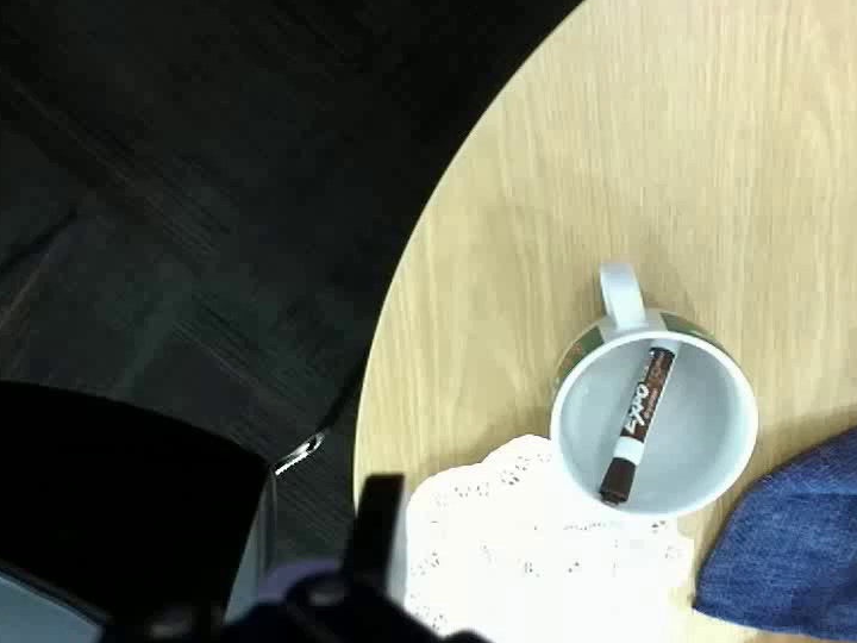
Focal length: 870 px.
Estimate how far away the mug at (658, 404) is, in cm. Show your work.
Actual size ≈ 12.4 cm
Endpoints: (561, 361), (754, 446)
Apparent size = sqrt((754 - 561)^2 + (446 - 361)^2) = 211 px
Distance = focal length * actual size / apparent size = 870 * 12.4 / 211 = 51.1 cm
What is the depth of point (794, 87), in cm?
51.5
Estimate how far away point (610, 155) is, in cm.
53.5
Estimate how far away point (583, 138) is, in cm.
53.2
